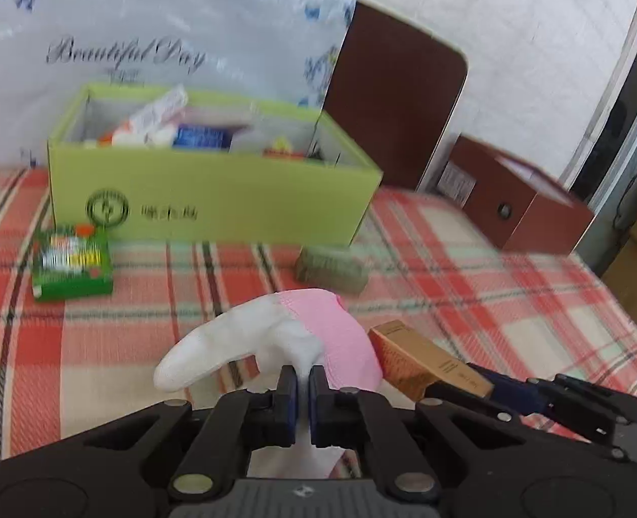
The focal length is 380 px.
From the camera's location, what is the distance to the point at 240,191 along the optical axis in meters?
0.293

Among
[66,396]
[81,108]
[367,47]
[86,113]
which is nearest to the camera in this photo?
[66,396]

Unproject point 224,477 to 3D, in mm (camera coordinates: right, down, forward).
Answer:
(-17, 39, 58)

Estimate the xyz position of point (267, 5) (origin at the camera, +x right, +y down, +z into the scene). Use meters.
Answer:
(-0.052, -0.275, 0.339)

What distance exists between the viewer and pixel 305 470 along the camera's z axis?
0.123m

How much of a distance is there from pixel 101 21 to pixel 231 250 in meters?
0.278

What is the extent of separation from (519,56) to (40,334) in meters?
0.748

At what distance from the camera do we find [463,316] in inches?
14.61

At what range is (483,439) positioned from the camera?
76 mm

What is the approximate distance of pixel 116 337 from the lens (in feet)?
0.709

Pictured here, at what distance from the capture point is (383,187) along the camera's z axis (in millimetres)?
563

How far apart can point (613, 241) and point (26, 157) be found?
1755 mm

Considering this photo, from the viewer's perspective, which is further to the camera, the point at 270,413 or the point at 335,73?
the point at 335,73

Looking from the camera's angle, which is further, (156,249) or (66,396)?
(156,249)

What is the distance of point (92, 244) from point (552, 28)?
77.7 centimetres

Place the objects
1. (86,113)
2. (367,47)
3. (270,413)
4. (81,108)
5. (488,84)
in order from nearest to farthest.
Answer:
1. (270,413)
2. (81,108)
3. (86,113)
4. (367,47)
5. (488,84)

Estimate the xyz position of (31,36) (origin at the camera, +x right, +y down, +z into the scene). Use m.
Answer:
(-0.284, -0.233, 0.246)

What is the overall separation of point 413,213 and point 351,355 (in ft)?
1.192

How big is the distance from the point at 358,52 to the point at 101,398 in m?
0.445

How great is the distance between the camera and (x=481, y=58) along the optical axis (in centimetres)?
50.5

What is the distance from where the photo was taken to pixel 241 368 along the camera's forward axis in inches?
9.04

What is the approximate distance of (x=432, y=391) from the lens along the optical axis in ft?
0.621

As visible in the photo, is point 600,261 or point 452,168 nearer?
point 452,168
